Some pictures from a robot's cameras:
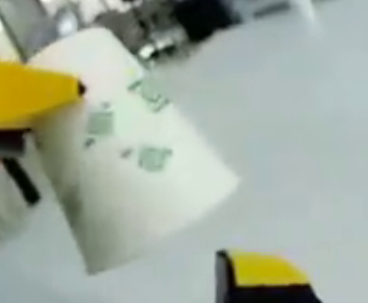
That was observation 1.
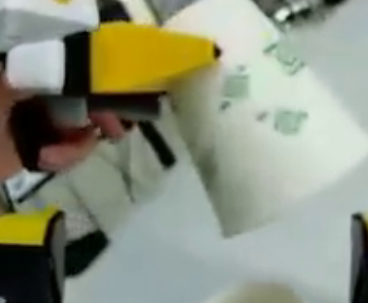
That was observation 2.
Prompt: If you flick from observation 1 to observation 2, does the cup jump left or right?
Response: right

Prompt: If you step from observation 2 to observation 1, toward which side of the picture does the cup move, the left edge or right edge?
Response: left edge

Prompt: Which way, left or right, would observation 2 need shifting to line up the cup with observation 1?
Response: left

